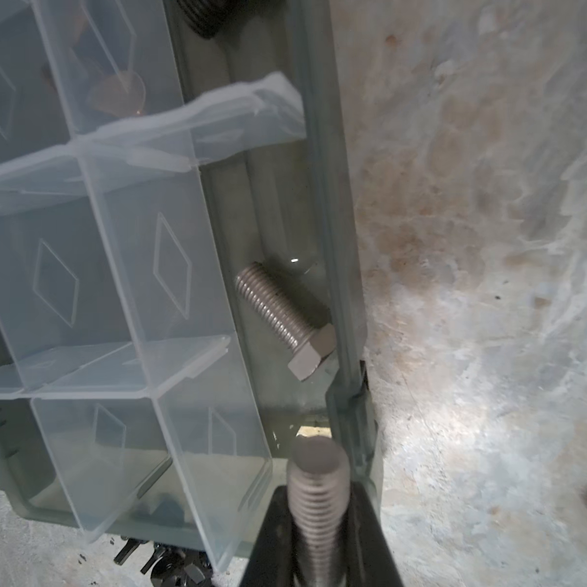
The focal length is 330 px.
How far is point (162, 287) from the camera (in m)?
0.115
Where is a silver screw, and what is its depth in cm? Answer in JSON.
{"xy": [320, 498], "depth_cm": 6.4}
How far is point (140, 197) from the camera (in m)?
0.109
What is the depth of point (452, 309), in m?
0.132
